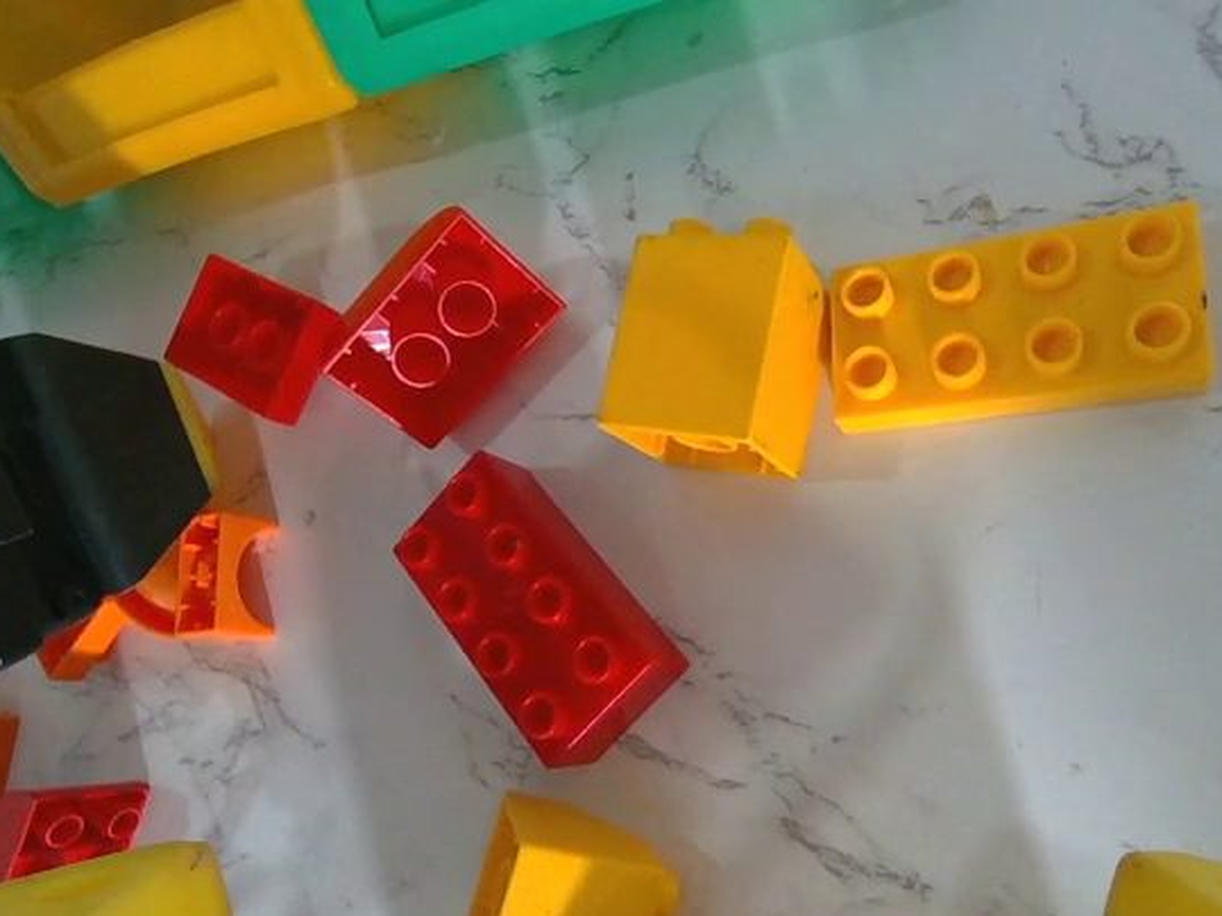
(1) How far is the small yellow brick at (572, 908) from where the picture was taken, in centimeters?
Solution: about 16.4 centimeters
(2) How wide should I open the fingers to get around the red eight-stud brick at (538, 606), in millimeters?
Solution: about 34 millimeters
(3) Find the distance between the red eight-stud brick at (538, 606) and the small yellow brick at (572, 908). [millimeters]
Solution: about 57 millimeters
